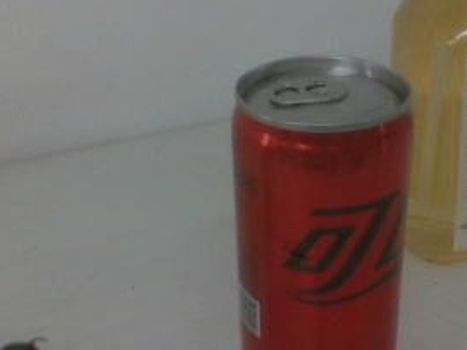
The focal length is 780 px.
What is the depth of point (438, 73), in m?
0.356
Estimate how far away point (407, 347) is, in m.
0.350
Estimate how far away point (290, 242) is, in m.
0.233
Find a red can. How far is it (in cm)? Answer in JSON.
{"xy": [321, 118], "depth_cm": 22.2}
